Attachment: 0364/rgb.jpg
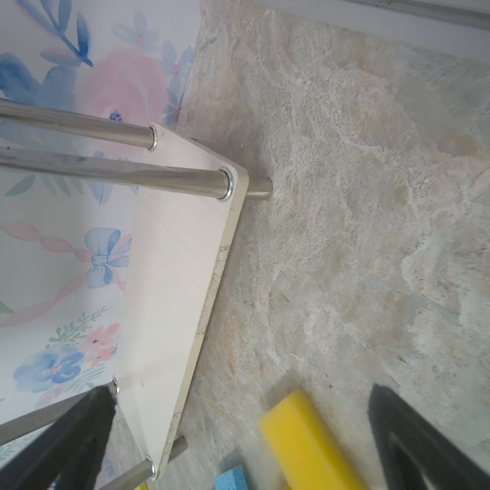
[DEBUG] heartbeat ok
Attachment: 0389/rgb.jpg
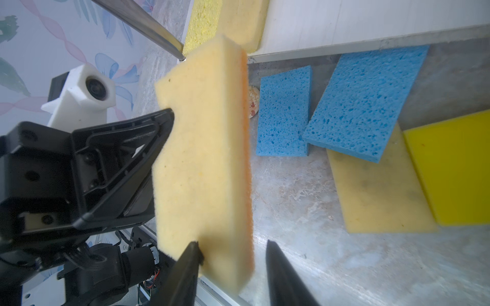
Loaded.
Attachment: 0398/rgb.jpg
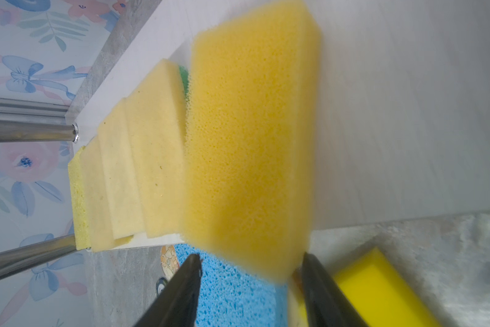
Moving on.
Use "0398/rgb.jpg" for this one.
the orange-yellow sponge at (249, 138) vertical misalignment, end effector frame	up 4.8 cm
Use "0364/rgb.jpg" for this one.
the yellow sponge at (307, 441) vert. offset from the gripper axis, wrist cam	down 20.3 cm
